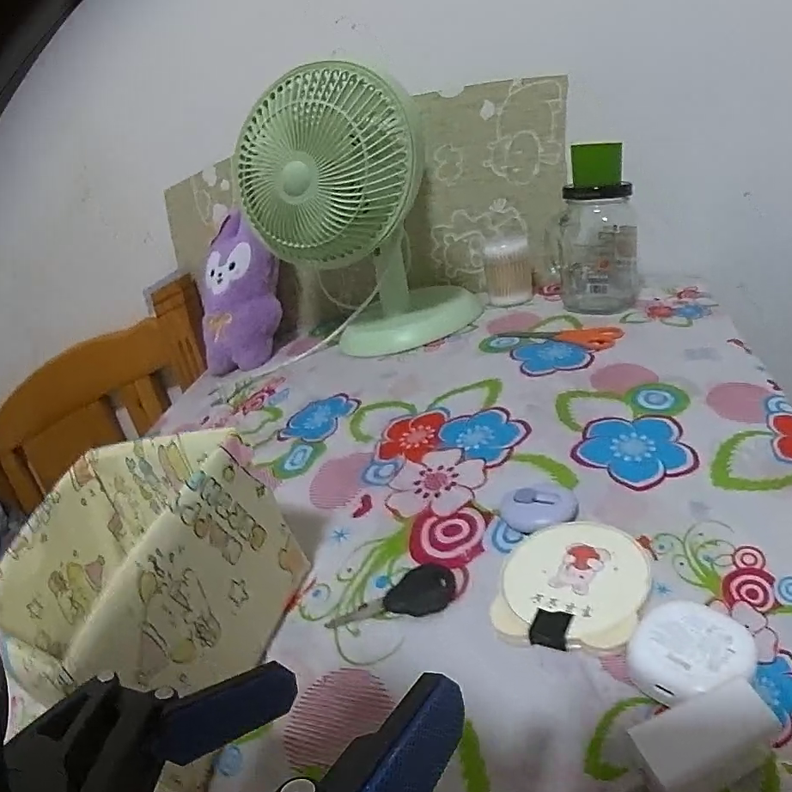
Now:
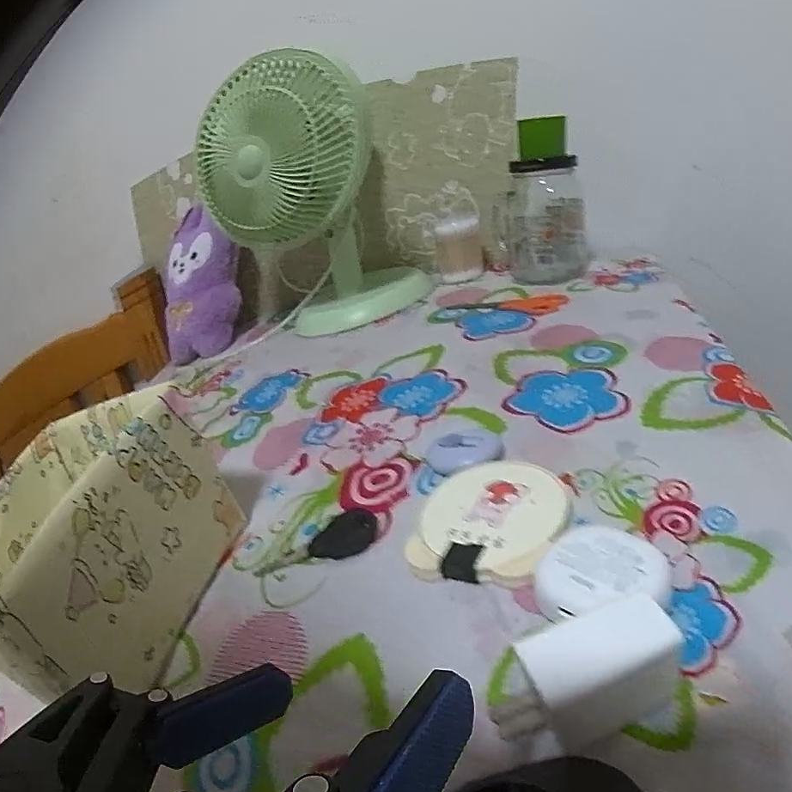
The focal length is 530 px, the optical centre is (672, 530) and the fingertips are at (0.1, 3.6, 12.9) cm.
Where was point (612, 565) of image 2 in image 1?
[703, 644]
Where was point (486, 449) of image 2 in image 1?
[563, 507]
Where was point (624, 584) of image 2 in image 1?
[716, 663]
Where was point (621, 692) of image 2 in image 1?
[717, 767]
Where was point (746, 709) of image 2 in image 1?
out of view
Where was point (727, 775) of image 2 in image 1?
out of view
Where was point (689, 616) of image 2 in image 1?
[770, 688]
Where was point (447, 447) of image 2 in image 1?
[522, 503]
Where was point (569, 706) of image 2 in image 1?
[674, 782]
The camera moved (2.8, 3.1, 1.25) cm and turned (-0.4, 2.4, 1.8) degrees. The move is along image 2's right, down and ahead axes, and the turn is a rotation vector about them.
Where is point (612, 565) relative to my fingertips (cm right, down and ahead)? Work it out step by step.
Match in image 1: (703, 644)
Lens distortion: small
Corrected for the turn = (703, 644) rotated by (0.4, -2.4, -1.8) degrees = (684, 639)
Parallax in y = 639 - 565 = 74 px
Pixels from centre = 639 - 530 = 109 px
Depth = (focal length · move down - pixels from centre · move ahead) / parallax = (530 · 3.1 - 109 · 1.25) / 74 = (1643 - 136.25) / 74 = 1506.75 / 74 = 20.4 cm
Right of the camera = (x - centre x) · depth / focal length = (612 - 672) · 20.4 / 530 = -2.3 cm
Down from the camera = (y - centre y) · depth / focal length = (565 - 530) · 20.4 / 530 = 1.3 cm
From the fingertips = (right, down, depth) - fingertips = (-2.3, 1.3, 20.4) - (0.1, 3.6, 12.9) = (-2.4, -2.3, 7.5) cm
Would the fingertips close on that exact spot? no
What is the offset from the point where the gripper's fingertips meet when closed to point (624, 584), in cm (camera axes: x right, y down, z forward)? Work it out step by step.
Match in image 1: (716, 663)
Lens distortion: small
Corrected for the turn = (716, 663) rotated by (0.4, -2.4, -1.8) degrees = (698, 658)
Parallax in x = 698 - 624 = 74 px
Pixels from centre = 698 - 672 = 26 px
Depth = (focal length · move right - pixels from centre · move ahead) / parallax = (530 · 2.8 - 26 · 1.25) / 74 = (1484 - 32.5) / 74 = 1451.5 / 74 = 19.6 cm
Right of the camera = (x - centre x) · depth / focal length = (624 - 672) · 19.6 / 530 = -1.8 cm
Down from the camera = (y - centre y) · depth / focal length = (584 - 530) · 19.6 / 530 = 2.0 cm
From the fingertips = (right, down, depth) - fingertips = (-1.8, 2.0, 19.6) - (0.1, 3.6, 12.9) = (-1.9, -1.6, 6.7) cm
Would the fingertips close on that exact spot? no
